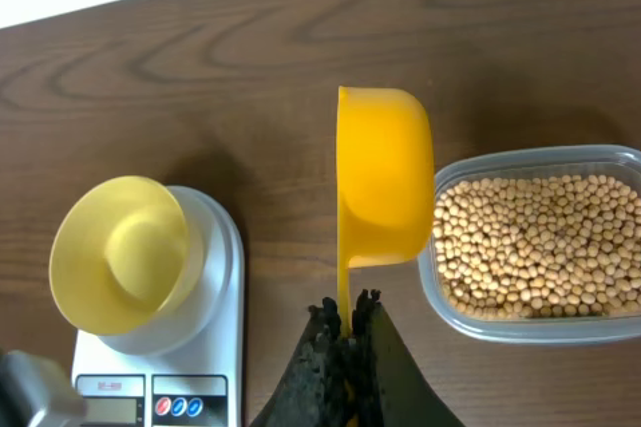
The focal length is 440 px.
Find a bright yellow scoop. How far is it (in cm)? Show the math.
Position in the image: (386, 166)
Opposite edges: (337, 211), (432, 211)
Span in the image = 432 − 337 = 95 px
True span ≈ 2.3 cm
Distance = focal length × true span ÷ span in the image = 440 × 2.3 ÷ 95 = 10.7 cm
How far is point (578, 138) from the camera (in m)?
0.352
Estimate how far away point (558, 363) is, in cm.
30.9
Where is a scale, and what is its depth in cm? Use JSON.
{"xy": [157, 375], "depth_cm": 35.2}
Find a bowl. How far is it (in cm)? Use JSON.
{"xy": [624, 162], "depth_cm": 27.4}
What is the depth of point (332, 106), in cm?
41.4
